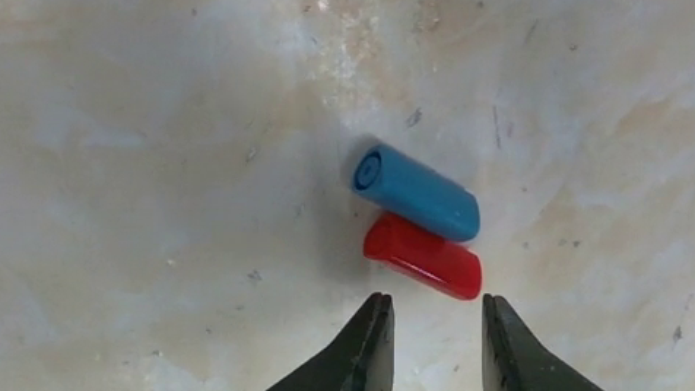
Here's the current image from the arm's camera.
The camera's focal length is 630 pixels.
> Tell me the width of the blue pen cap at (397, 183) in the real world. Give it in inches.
0.5 inches
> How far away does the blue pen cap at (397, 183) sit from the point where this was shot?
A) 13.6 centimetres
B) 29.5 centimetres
A
